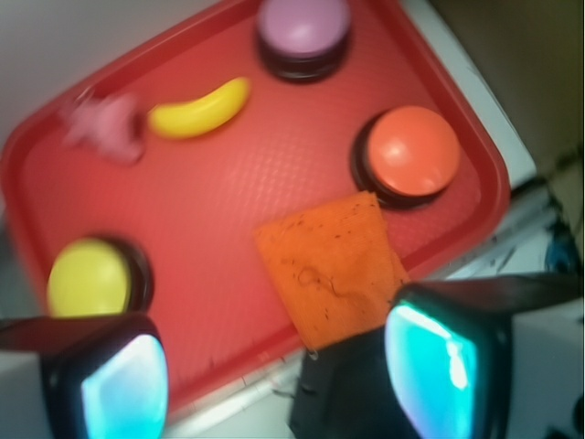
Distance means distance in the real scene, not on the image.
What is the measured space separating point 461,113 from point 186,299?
0.956 feet

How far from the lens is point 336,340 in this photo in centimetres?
23.2

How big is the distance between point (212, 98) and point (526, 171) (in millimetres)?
296

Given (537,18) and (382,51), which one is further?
(382,51)

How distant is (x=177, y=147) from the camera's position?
27.2 centimetres

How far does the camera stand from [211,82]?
27.7 centimetres

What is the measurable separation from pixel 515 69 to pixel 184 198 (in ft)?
1.037

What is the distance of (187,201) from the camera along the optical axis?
267mm

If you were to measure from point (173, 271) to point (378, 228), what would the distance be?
17.8 cm

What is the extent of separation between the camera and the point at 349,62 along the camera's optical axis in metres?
0.273

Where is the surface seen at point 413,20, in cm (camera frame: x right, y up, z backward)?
(12.5, 18.8, -26.3)

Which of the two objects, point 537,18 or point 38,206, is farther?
point 38,206

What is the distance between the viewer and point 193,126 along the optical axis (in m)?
0.258

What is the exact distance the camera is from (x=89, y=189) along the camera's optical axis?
27.3 cm

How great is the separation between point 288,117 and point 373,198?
105 mm

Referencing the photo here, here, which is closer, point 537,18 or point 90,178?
point 537,18

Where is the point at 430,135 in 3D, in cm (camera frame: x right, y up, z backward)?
(11.9, 6.9, -23.1)

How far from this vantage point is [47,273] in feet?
0.851

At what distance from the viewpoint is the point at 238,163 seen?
26.8 cm

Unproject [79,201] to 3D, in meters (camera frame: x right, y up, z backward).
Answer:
(-0.184, 0.021, -0.272)

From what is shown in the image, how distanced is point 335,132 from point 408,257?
0.127 meters
